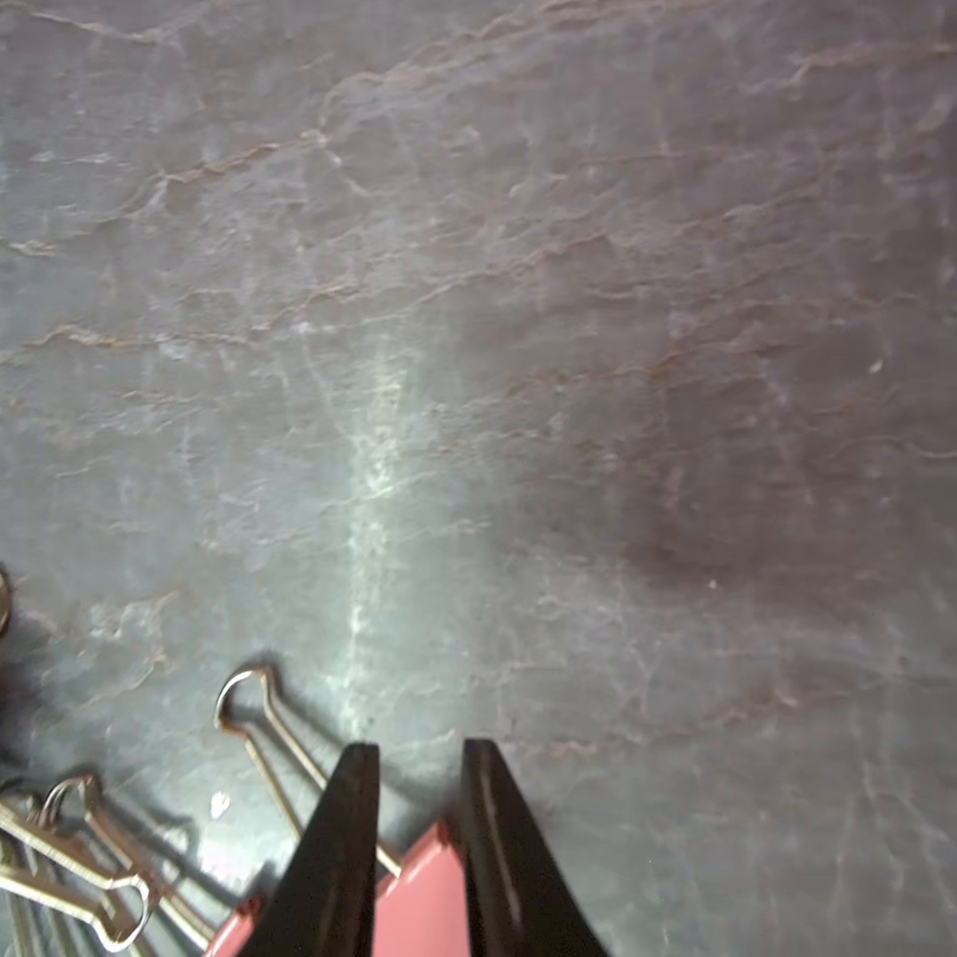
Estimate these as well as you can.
How much up-down offset separates the small pink binder clip at (423, 895) from the TCP's approach line in the tool frame? Reply in plain English.
=> Relative to where the jaws point in the wrist view, the small pink binder clip at (423, 895) is 6.1 cm down.
lateral delta fingertips to the small pink binder clip at (423, 895)
Reply in plain English.
=> The lateral shift required before the jaws line up with the small pink binder clip at (423, 895) is 0.2 cm to the right.
Along the approach direction, how far is the small pink binder clip at (423, 895) past the fingertips? Reply in plain English.
=> Only counting the approach direction, the small pink binder clip at (423, 895) is forward of the fingertip plane by 1.4 cm.
